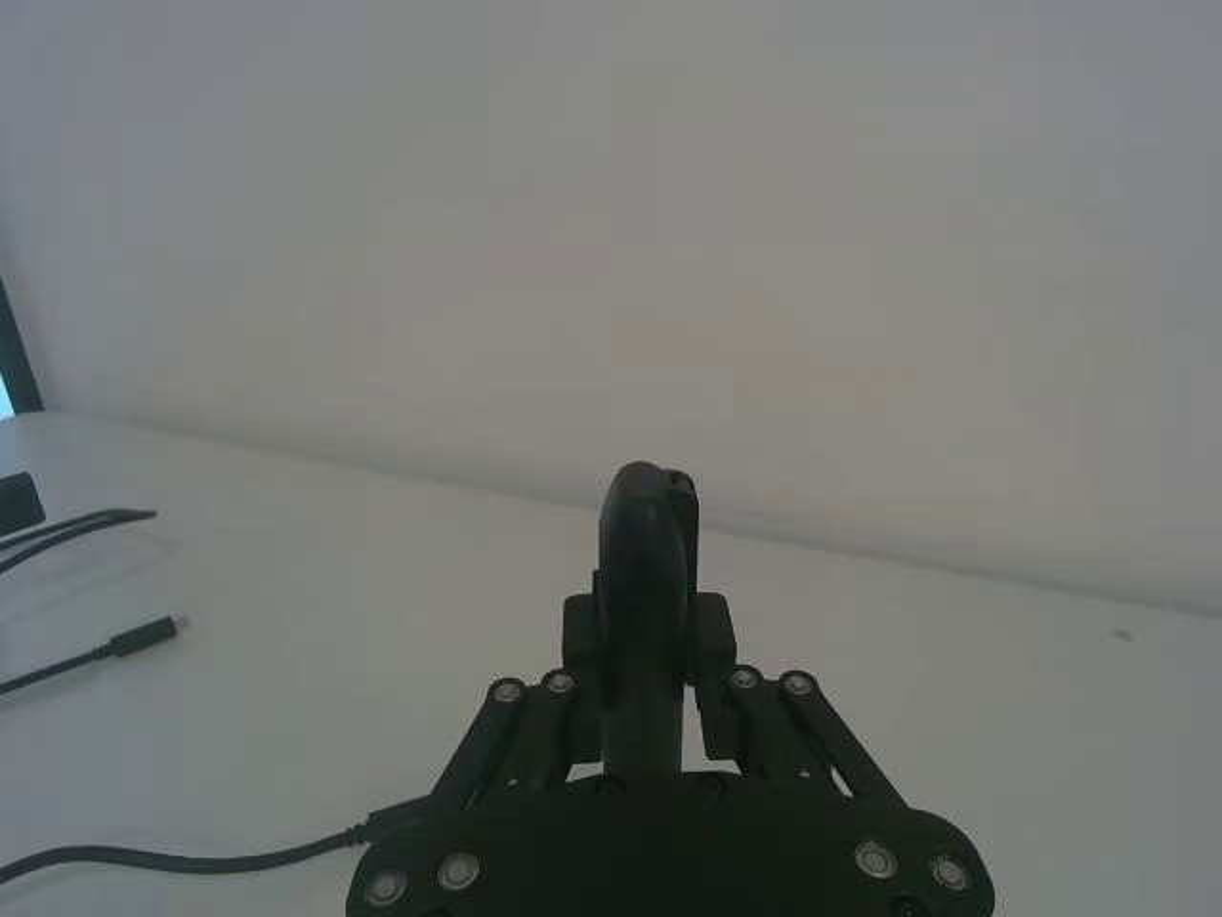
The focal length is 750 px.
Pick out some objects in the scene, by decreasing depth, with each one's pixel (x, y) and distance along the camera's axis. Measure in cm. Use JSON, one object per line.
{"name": "black plastic part", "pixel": [16, 373], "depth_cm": 70.5}
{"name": "black USB cable", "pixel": [144, 637], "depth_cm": 37.6}
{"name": "black plastic part", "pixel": [650, 514], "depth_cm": 13.1}

